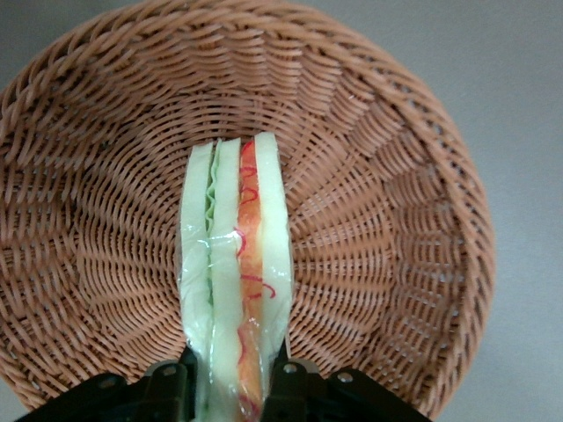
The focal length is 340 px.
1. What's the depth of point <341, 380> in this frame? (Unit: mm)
110mm
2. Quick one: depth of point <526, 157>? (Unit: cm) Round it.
22cm
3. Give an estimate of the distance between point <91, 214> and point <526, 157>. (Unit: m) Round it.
0.29m
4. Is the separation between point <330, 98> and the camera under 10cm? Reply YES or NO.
NO
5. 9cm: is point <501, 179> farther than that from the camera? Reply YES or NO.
YES
